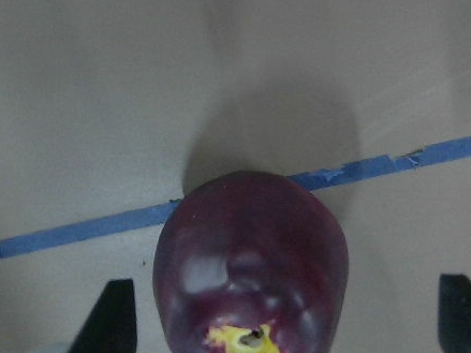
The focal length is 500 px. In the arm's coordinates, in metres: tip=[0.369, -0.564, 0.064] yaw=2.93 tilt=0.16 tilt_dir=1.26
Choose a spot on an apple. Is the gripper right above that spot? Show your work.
Apple: at (250, 270)
Going straight down, the gripper lands at: (283, 287)
Error right in the picture ≈ -0.011 m
Error up in the picture ≈ 0.003 m
Picture right, in the arm's axes = (cos(yaw), sin(yaw)) = (cos(2.93), sin(2.93)) = (-0.978, 0.210)
Picture up, in the arm's axes = (-sin(yaw), cos(yaw)) = (-0.210, -0.978)
Move = error right × picture right + error up × picture up = -0.011 × (-0.978, 0.210) + 0.003 × (-0.210, -0.978) = (0.010, -0.005) m
Target = tip + move = (0.369, -0.564) + (0.010, -0.005) = (0.379, -0.569) m
Length of the move = √(0.010² + (-0.005)²) = 0.011 m
Lined up (within 0.02 m)? 0.011 < 0.02, so yes
